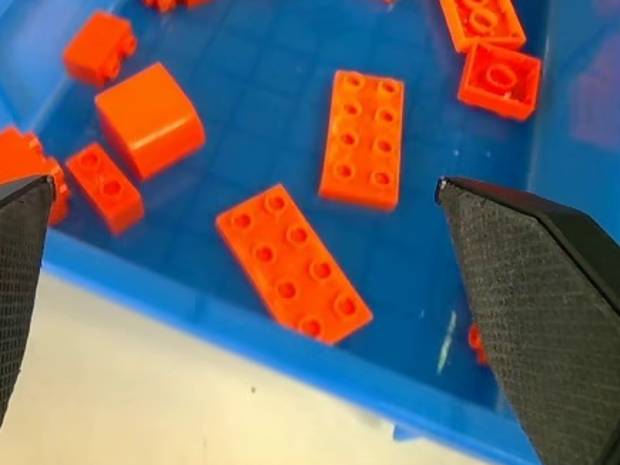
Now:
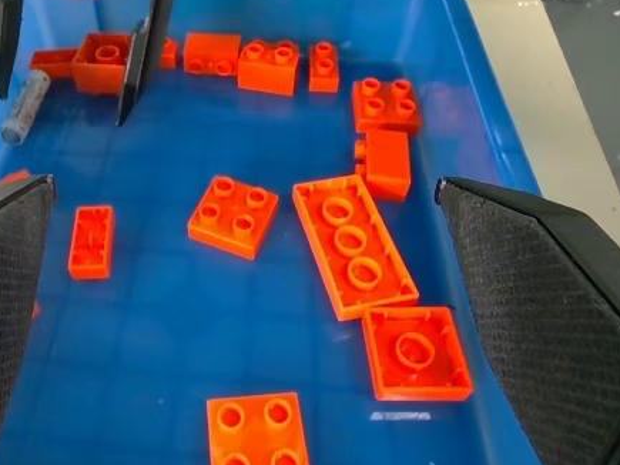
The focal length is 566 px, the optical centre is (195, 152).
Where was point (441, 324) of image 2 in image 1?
[530, 69]
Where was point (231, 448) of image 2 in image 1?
[349, 98]
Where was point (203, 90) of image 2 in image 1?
out of view
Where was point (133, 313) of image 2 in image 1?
[289, 10]
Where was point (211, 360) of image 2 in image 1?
[342, 53]
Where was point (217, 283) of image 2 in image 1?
[358, 7]
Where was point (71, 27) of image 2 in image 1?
out of view
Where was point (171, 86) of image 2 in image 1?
out of view
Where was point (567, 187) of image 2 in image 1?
out of view
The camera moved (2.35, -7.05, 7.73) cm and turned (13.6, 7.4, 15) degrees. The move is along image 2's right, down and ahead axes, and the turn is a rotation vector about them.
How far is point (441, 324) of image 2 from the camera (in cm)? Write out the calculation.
In image 1: (530, 69)
Lens distortion: small
With the camera's turn undone = (530, 69) rotated by (-13.6, -7.4, -15) degrees = (420, 136)
Parallax in y = 136 − 324 = -188 px
Pixels from centre = 136 − 152 = -16 px
Depth = (focal length × move down − pixels from centre × move ahead) / parallax = (566 × (-7.05) − (-16) × 7.73) / (-188) = (-3990.3 − (-123.68)) / (-188) = -3866.62 / (-188) = 20.6 cm
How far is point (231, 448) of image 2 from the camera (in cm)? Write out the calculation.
In image 1: (349, 98)
Lens distortion: small
With the camera's turn undone = (349, 98) rotated by (-13.6, -7.4, -15) degrees = (272, 204)
Parallax in y = 204 − 448 = -244 px
Pixels from centre = 204 − 152 = 52 px
Depth = (focal length × move down − pixels from centre × move ahead) / parallax = (566 × (-7.05) − 52 × 7.73) / (-244) = (-3990.3 − 401.96) / (-244) = -4392.26 / (-244) = 18.0 cm
